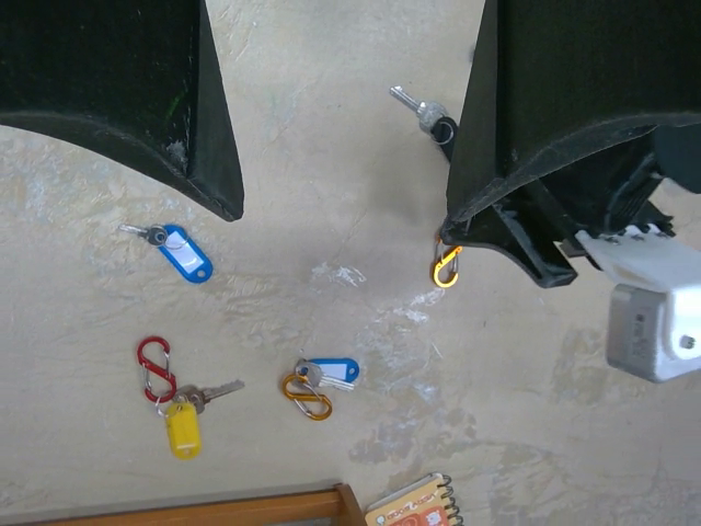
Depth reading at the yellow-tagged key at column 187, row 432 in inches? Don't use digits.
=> Thirteen inches
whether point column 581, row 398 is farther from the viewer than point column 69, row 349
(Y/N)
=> Y
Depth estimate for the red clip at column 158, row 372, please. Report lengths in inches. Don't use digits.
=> Twelve inches
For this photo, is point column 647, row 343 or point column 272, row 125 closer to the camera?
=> Point column 647, row 343
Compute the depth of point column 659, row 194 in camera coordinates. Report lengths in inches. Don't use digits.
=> Seventeen inches
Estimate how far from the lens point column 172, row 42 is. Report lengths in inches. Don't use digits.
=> Four inches
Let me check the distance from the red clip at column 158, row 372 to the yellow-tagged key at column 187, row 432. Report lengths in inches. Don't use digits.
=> Two inches
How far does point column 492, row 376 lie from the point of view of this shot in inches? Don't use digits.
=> Sixteen inches
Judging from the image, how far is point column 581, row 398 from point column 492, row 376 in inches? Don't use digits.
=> Five inches
